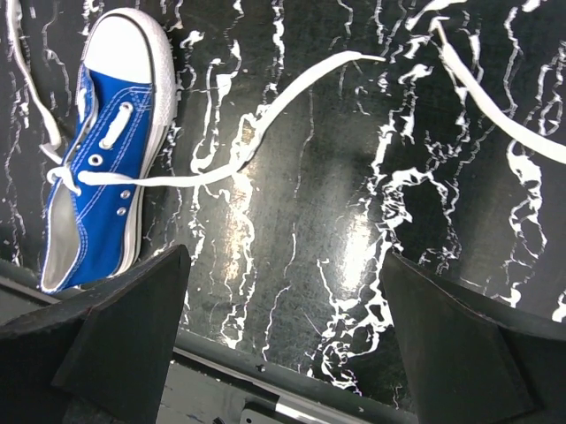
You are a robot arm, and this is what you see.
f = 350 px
I'm trying to figure out if point [149, 50] or point [419, 337] is closer to the camera. Which?
point [419, 337]

If I'm looking through this camera, how far away is point [418, 162]? (Unit: cm) Number only.
26.7

Calculate the distance from point [149, 50] to point [419, 337]. (Unit: cm) Number only.
28.4

I'm wondering how far point [288, 115] is from point [34, 258]. (Unit: cm) Number only.
36.0

What's the z-distance of point [34, 258] from the camera? (Unit: cm) Number only.
41.6

So how far away from us is point [99, 360] in this picture? (Unit: cm) Number only.
8.1

Tell me if point [288, 115] is farther away than point [422, 317].
Yes

